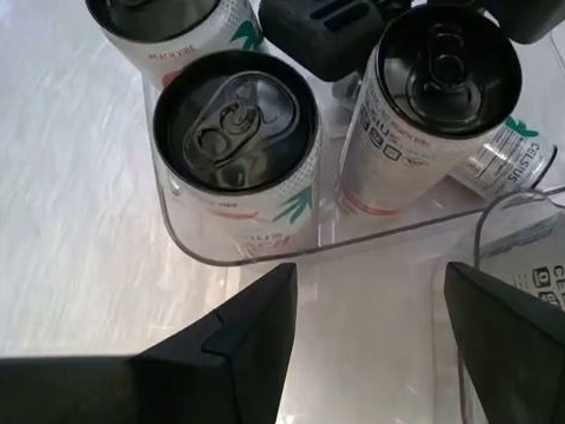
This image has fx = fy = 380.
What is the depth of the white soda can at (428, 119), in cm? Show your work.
True span ~ 5.0 cm
Opposite edges: (363, 87), (478, 144)
Span in pixels = sqrt((478 - 363)**2 + (144 - 87)**2) = 128 px
Distance from the camera = focal length * true span / span in pixels = 380 * 5.0 / 128 = 14.8 cm
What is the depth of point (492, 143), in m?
0.262
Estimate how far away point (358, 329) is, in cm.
27.2
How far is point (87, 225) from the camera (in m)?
0.277
